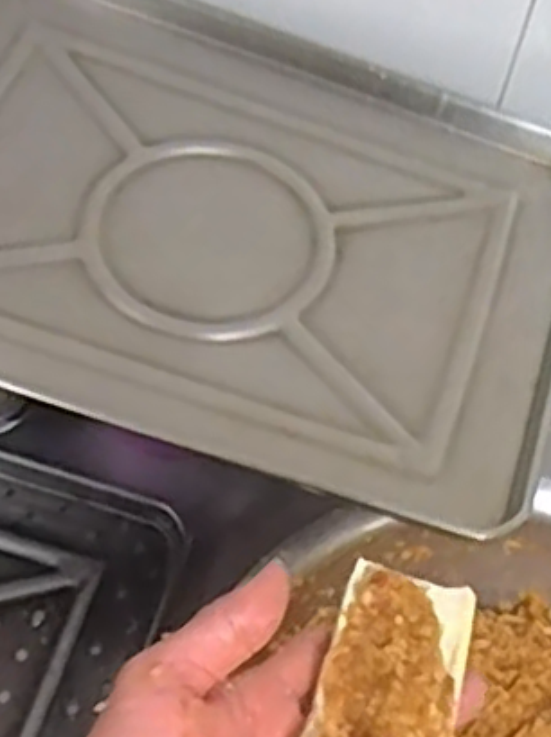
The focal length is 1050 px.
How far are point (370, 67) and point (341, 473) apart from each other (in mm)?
400

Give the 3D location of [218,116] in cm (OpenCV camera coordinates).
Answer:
(-4.9, -21.5, 90.7)

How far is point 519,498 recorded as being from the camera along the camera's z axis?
0.69 metres

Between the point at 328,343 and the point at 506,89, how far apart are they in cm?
32.2

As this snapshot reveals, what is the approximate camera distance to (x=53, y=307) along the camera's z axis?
0.79 metres

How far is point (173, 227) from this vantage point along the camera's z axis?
83.9 cm

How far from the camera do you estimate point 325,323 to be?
806 millimetres

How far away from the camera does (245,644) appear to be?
0.40 m

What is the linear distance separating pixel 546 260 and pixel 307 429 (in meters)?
0.28

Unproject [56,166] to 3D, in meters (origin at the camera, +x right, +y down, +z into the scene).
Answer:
(-0.177, -0.163, 0.855)

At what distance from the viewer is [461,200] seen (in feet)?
2.94

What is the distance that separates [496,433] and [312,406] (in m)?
0.13

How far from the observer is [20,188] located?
839 mm

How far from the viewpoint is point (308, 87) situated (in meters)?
0.94

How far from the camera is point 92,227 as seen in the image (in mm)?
829

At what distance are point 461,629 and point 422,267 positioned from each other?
441mm

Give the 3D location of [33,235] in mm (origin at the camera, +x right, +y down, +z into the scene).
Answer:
(-187, -103, 815)

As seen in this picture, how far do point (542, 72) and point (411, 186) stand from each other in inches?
6.62
